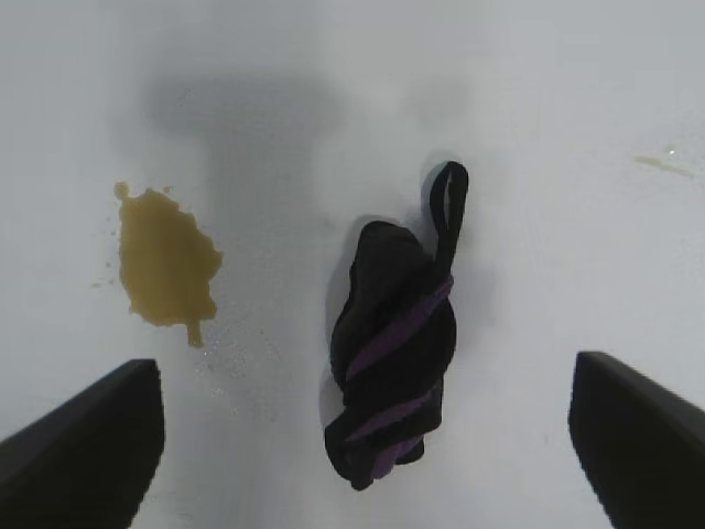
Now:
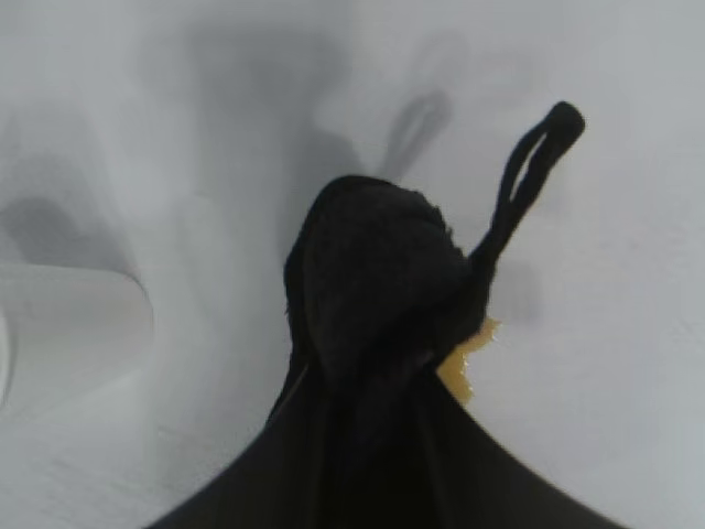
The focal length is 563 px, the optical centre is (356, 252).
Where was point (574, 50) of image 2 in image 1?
[229, 35]
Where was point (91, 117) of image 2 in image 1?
out of view
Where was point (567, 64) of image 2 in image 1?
[227, 47]
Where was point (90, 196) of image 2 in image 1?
out of view
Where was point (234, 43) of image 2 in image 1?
out of view
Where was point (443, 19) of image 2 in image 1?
[143, 33]
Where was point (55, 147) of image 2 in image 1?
out of view
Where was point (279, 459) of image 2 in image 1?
on the gripper
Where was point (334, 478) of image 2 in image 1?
on the gripper
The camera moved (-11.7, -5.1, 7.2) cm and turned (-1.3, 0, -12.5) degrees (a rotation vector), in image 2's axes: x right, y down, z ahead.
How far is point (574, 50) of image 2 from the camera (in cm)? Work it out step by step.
Match in image 1: (229, 35)
Lens distortion: small
Corrected for the turn = (229, 35) rotated by (1.3, 0, 12.5) degrees = (280, -2)
Disparity in x = 280 − 574 = -294 px
Pixels from centre = 280 − 356 = -76 px
Depth = (focal length × move right − pixels from centre × move ahead) / disparity = (563 × (-11.7) − (-76) × 7.2) / (-294) = (-6587.1 − (-547.2)) / (-294) = -6039.9 / (-294) = 20.5 cm
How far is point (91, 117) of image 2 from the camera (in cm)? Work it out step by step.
Match in image 1: out of view, so can't triangulate
Depth ≈ 26.9 cm
